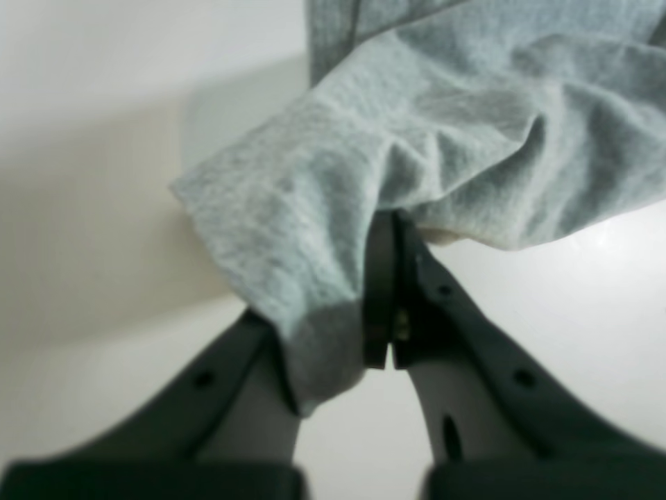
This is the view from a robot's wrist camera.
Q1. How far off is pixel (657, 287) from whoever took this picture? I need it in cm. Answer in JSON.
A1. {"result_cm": 19.5}

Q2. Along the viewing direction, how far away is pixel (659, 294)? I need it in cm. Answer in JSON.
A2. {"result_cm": 19.5}

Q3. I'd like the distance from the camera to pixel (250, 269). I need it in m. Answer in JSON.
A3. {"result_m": 0.092}

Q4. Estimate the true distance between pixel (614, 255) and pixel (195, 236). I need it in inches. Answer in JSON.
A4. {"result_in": 8.3}

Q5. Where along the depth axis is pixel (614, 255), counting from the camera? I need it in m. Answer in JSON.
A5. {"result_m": 0.191}

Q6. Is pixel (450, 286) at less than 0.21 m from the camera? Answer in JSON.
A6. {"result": true}

